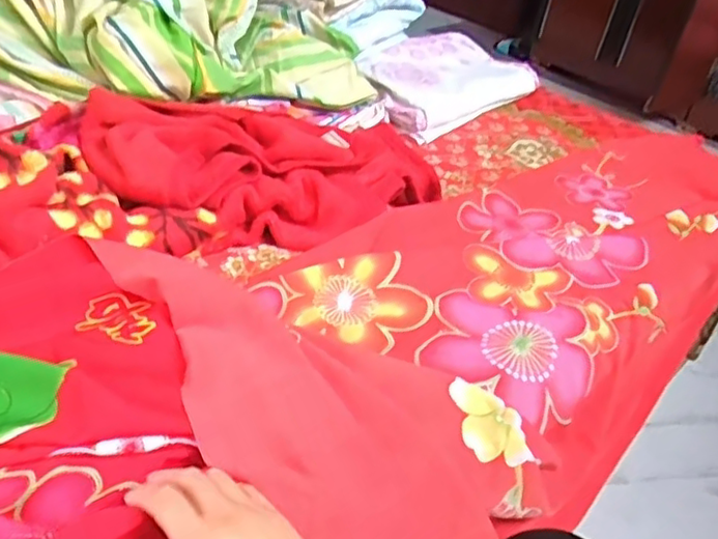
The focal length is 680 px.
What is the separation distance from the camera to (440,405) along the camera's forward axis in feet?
2.098

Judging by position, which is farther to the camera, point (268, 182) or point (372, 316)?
point (268, 182)

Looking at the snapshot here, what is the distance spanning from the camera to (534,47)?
2454mm

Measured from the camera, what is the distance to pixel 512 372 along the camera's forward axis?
2.297 ft

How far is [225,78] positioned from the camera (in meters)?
1.057

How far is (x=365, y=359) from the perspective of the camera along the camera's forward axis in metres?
0.679

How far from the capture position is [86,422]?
0.579 m

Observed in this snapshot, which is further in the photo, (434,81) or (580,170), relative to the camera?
(434,81)

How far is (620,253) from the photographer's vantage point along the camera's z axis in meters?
0.935

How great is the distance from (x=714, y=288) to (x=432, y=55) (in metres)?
0.640

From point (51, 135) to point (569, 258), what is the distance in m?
0.685

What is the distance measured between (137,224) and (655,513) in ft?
3.425

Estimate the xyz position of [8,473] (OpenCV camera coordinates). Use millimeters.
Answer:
(-285, 166, 552)

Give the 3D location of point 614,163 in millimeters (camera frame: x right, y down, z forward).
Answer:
(424, -176, 1122)

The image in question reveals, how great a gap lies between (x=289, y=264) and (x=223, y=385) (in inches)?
8.88

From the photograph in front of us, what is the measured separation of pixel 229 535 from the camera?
1.423 feet

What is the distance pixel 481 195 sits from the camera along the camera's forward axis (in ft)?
3.268

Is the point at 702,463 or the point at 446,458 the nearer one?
the point at 446,458

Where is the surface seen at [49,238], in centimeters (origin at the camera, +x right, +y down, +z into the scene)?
(-32.2, -3.2, 70.5)

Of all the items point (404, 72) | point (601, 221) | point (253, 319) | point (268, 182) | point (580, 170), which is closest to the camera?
point (253, 319)

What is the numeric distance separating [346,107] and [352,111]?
0.030 m

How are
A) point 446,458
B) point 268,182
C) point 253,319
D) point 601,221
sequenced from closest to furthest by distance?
point 446,458
point 253,319
point 268,182
point 601,221

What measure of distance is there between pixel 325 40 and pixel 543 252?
1.713 feet
